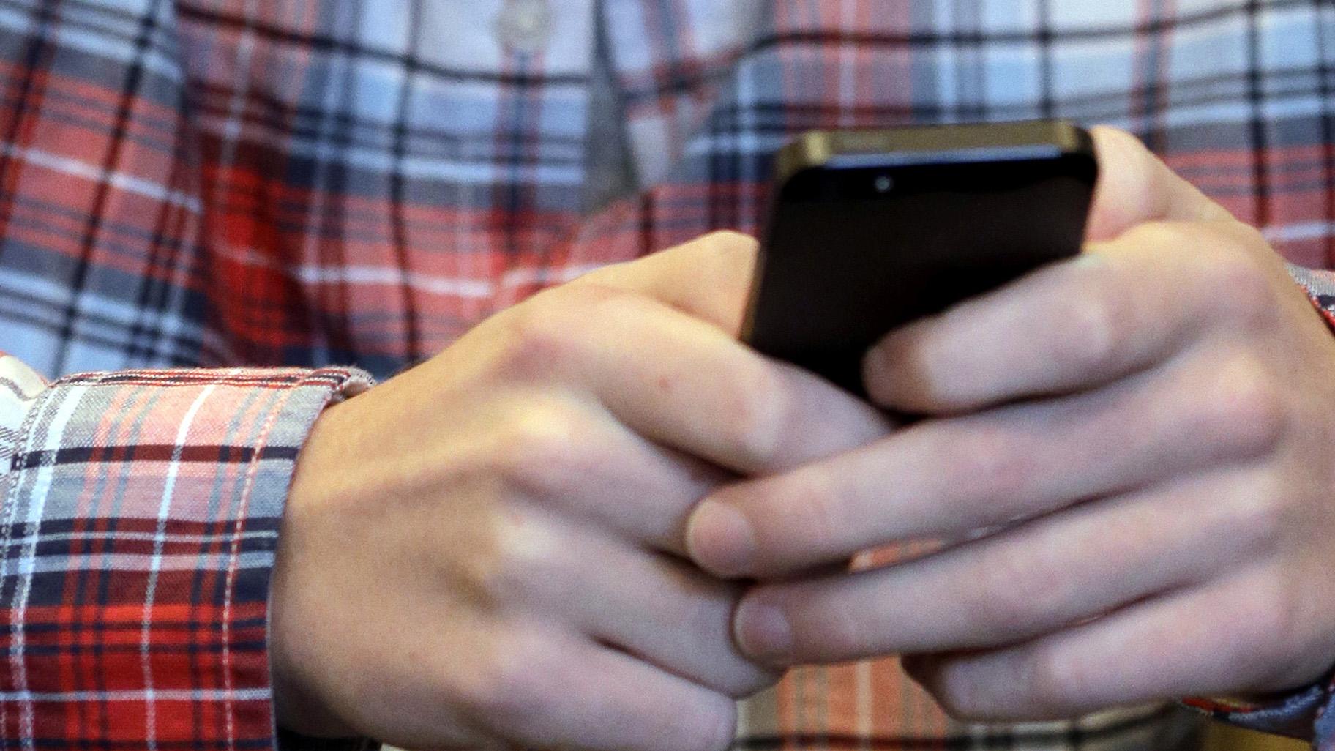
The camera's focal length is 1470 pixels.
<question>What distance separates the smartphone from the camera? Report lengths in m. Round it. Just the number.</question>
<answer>0.26</answer>
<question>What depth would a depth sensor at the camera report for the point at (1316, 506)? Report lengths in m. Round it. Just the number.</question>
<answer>0.31</answer>
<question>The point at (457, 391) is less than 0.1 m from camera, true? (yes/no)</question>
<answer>no</answer>
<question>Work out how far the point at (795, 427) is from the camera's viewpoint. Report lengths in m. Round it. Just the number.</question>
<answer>0.29</answer>
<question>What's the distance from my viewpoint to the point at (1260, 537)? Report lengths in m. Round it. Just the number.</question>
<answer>0.30</answer>
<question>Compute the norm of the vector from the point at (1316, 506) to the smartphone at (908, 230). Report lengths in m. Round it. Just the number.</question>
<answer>0.12</answer>
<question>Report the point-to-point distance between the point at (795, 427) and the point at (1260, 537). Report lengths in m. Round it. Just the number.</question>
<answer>0.10</answer>
